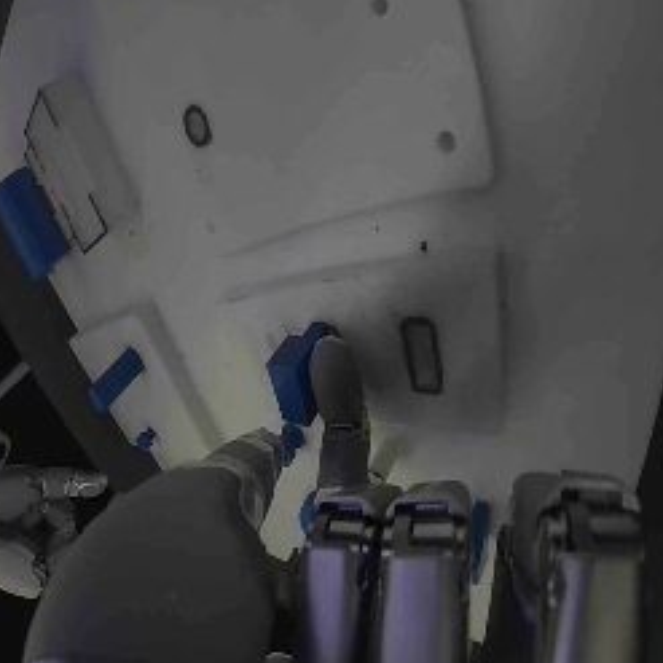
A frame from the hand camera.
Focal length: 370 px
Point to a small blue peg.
[296, 366]
